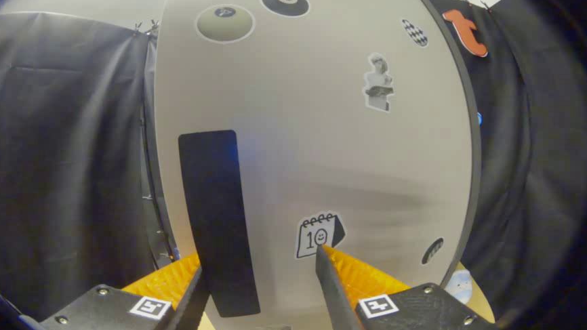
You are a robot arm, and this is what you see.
Which is farther away in this picture, point x=96, y=122 or point x=150, y=186? Tell me briefly. Point x=150, y=186, I'd say.
Give me the range from the camera to point x=127, y=160. Tell me briefly. 71.7 cm, roughly.
Point x=148, y=76 vs point x=92, y=99: how much deeper into the scene is the first? Tell me briefly. 20.8 cm behind.
i need the depth for point x=114, y=226
Tell me briefly. About 63.9 cm from the camera.
